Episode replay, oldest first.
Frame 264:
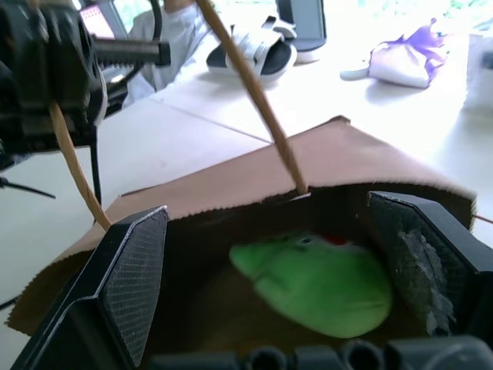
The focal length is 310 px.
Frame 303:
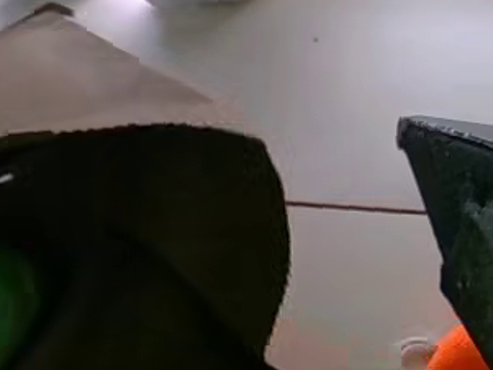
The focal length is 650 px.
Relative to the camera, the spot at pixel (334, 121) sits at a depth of 32 centimetres.
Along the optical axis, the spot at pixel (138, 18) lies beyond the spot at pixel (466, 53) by 8 centimetres.
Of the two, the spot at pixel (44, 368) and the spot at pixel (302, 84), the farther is the spot at pixel (302, 84).
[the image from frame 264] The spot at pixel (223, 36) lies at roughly 11 centimetres from the camera.
